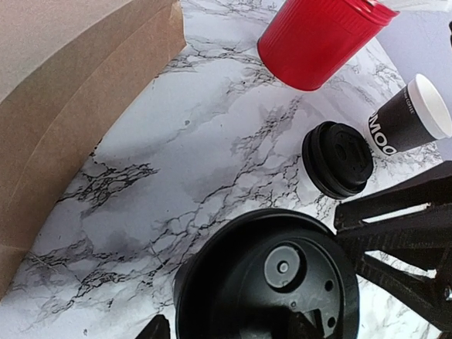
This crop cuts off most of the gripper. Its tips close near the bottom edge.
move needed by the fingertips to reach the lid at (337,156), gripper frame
110 millimetres to the right, then 17 millimetres up, then 174 millimetres forward
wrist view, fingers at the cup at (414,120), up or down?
up
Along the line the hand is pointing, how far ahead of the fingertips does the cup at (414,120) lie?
195 millimetres
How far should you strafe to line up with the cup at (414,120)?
220 millimetres to the right
